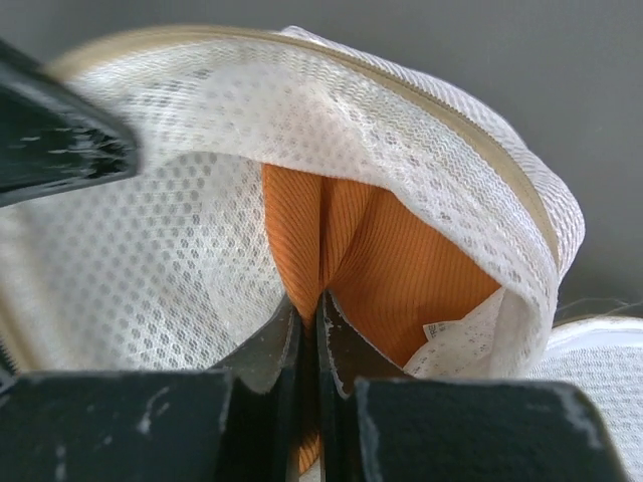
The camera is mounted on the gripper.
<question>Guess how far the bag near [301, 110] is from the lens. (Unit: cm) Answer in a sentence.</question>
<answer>That's 10.7 cm.</answer>
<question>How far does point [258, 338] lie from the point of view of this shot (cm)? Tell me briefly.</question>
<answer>Looks like 9.5 cm.</answer>
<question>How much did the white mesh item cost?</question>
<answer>I can't tell its price from the photo.</answer>
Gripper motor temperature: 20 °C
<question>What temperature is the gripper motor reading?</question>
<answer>20 °C</answer>
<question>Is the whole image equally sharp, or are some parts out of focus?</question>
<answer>Some parts are blurry, especially on the left.</answer>
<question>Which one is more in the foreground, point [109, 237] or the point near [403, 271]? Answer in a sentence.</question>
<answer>It looks like point [109, 237] is nearer.</answer>
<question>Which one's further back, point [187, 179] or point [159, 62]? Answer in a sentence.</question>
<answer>The farther one is point [187, 179].</answer>
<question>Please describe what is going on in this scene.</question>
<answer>A gripper with dark fingers is pinching a piece of orange ribbed fabric at the opening of a white mesh item with tan edging. The mesh is resting on a plain grey surface, and more white mesh is visible at the lower right.</answer>
